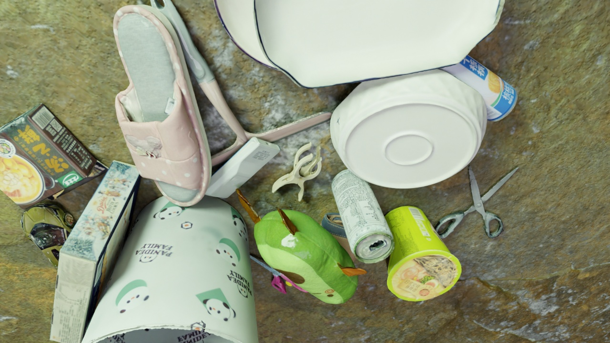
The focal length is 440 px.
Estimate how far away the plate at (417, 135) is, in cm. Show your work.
Opposite edges: (329, 126), (485, 126)
Physical size ~ 20.9 cm
Size in the image = 485 - 329 = 156 px
Distance from the camera = focal length * physical size / size in the image = 440 * 20.9 / 156 = 58.9 cm
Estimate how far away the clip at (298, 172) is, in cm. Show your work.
Opposite edges: (306, 143), (274, 192)
Physical size ~ 8.6 cm
Size in the image = sqrt((306 - 274)**2 + (192 - 143)**2) = 59 px
Distance from the camera = focal length * physical size / size in the image = 440 * 8.6 / 59 = 64.1 cm
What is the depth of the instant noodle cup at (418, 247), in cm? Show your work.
Opposite edges: (415, 206), (415, 301)
Physical size ~ 15.2 cm
Size in the image = 301 - 206 = 95 px
Distance from the camera = focal length * physical size / size in the image = 440 * 15.2 / 95 = 70.4 cm
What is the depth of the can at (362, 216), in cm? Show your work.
Opposite edges: (341, 171), (380, 261)
Physical size ~ 14.0 cm
Size in the image = sqrt((380 - 341)**2 + (261 - 171)**2) = 98 px
Distance from the camera = focal length * physical size / size in the image = 440 * 14.0 / 98 = 62.9 cm
